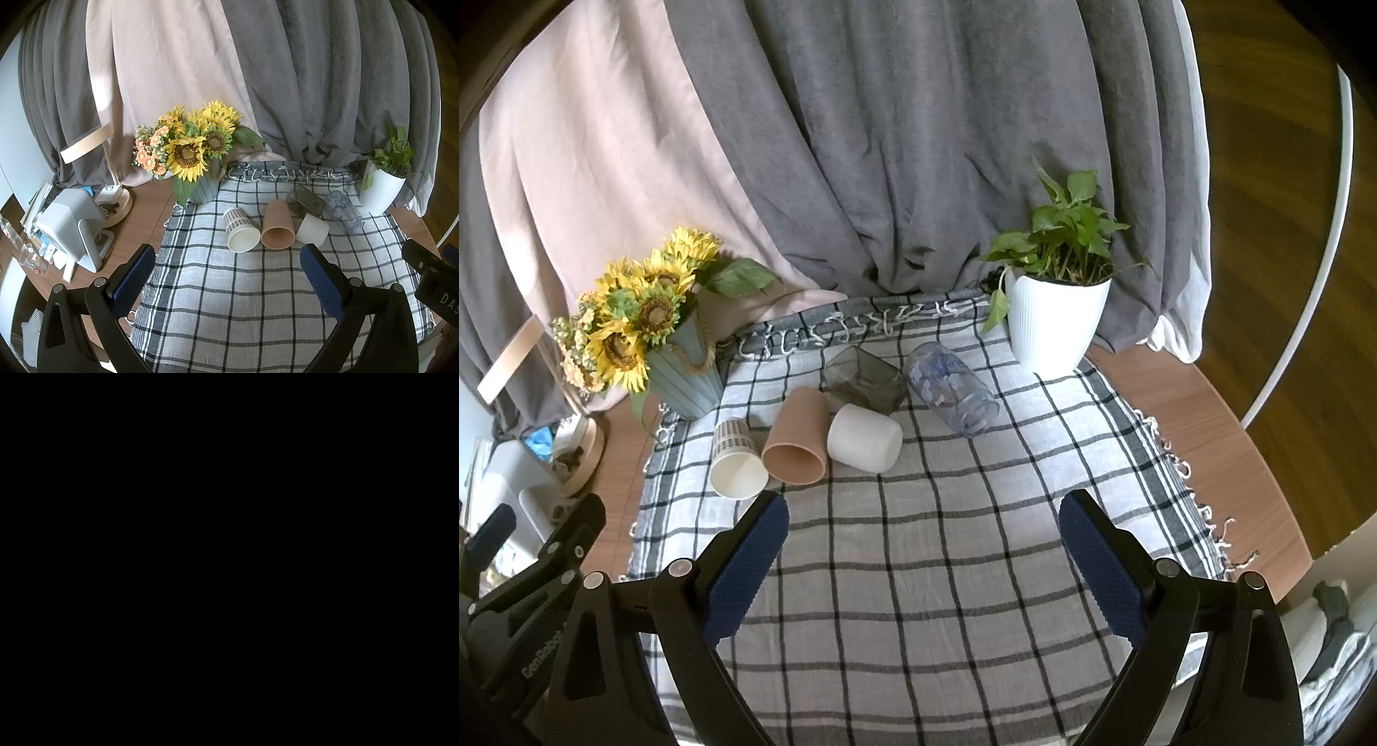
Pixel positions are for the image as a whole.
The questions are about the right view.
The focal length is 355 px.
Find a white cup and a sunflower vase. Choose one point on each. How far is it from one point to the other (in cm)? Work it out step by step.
White cup: pixel (865, 436), depth ≈ 37.0 cm
Sunflower vase: pixel (683, 372), depth ≈ 42.2 cm
Gap in the image plane ≈ 29.1 cm
Depth gap = 42.2 − 37.0 = 5.2 cm
Straight-line distance = √(gap in the image plane² + depth gap²) = √(29.1² + 5.2²) = 29.6 cm
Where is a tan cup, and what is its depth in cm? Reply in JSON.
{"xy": [798, 440], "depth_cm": 35.7}
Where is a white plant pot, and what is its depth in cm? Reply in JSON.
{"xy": [1055, 328], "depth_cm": 41.0}
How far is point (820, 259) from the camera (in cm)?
56.9
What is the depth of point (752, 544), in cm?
8.1
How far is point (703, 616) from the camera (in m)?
0.054
